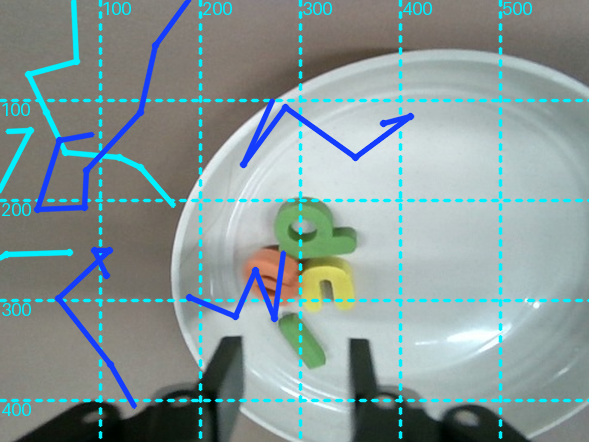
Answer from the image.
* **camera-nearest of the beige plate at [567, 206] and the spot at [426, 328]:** the beige plate at [567, 206]
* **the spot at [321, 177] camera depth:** 19 cm
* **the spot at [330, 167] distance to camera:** 18 cm
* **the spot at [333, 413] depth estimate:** 24 cm
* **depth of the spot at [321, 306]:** 21 cm
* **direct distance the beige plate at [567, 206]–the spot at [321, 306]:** 11 cm
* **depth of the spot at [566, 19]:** 15 cm
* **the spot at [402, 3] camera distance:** 16 cm
